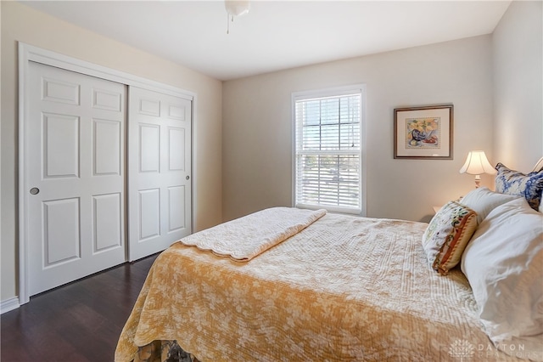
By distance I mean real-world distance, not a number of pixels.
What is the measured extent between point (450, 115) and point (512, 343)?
2647 mm

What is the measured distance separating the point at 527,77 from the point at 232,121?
3334mm

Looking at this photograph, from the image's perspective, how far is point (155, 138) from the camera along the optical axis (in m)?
3.26

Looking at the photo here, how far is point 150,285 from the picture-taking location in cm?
141

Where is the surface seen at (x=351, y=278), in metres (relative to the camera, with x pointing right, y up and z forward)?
(0.35, -0.42, 1.14)

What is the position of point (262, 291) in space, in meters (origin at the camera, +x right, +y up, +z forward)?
(-0.04, -0.45, 1.08)

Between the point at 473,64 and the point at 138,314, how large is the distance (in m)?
3.59

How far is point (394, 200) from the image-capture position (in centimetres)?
308

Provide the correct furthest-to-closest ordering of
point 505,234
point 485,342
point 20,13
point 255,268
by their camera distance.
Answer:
1. point 20,13
2. point 255,268
3. point 505,234
4. point 485,342

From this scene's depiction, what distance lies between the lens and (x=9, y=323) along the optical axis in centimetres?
191

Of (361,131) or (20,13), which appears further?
(361,131)

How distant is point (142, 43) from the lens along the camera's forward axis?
2854 mm

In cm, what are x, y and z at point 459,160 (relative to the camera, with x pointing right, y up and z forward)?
(199, 22, 277)

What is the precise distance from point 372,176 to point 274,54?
1873 millimetres

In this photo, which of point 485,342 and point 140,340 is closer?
point 485,342

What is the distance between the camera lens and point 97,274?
273 cm

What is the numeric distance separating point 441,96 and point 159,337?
3.28 m

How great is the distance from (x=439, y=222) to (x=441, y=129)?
186 centimetres

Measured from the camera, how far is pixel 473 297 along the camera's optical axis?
938 mm

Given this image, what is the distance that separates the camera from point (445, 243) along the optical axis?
1211 mm

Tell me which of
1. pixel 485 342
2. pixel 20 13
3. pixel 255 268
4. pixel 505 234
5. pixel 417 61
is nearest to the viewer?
pixel 485 342

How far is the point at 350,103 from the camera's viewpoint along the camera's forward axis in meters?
3.27

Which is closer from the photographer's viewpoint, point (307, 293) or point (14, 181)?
point (307, 293)
